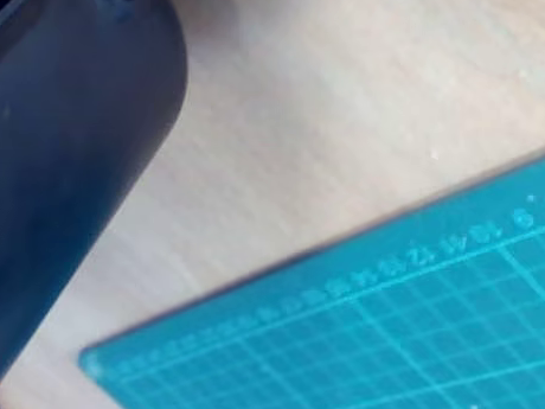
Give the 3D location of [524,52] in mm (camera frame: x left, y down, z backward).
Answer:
(-79, -48, -295)

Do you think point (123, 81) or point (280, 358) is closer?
point (123, 81)

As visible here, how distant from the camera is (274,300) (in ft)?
1.382

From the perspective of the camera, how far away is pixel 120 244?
0.442 metres

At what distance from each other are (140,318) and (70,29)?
266 mm

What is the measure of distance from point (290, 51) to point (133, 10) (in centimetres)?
8.1

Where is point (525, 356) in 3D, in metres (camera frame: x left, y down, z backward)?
(-0.102, 0.062, -0.384)

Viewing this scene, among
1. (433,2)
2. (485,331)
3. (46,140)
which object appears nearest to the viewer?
(46,140)

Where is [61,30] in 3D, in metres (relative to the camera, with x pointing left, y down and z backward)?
(0.056, -0.047, -0.232)

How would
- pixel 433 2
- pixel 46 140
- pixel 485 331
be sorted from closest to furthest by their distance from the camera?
pixel 46 140
pixel 433 2
pixel 485 331

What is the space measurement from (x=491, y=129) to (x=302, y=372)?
0.181 m

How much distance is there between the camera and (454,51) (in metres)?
0.303

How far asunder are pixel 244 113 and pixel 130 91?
9.7 cm

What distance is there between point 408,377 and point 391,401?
0.022 meters

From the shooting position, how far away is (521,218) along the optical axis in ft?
1.105

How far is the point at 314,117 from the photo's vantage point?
34.3 centimetres

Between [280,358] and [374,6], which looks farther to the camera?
[280,358]

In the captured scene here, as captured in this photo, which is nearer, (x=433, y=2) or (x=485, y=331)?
(x=433, y=2)

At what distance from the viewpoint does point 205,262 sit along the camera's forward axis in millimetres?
425

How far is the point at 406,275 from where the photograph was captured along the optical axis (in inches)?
14.88

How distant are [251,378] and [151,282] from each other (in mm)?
74

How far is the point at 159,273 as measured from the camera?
0.445m

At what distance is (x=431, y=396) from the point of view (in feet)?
1.390
